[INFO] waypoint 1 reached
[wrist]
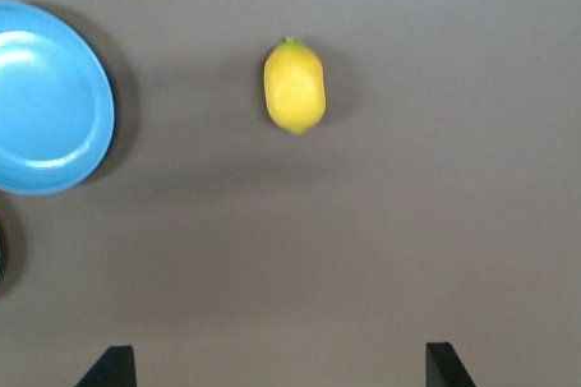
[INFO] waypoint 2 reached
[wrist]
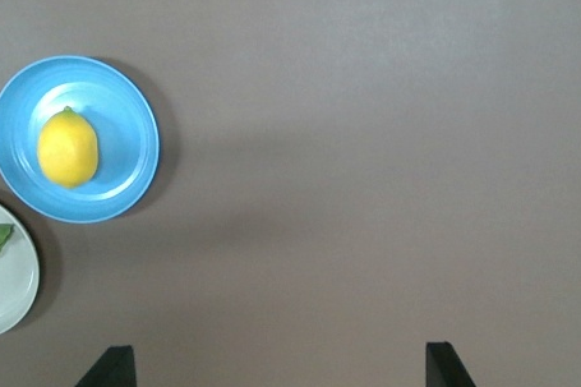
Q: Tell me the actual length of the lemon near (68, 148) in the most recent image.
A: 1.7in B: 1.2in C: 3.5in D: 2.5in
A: C: 3.5in
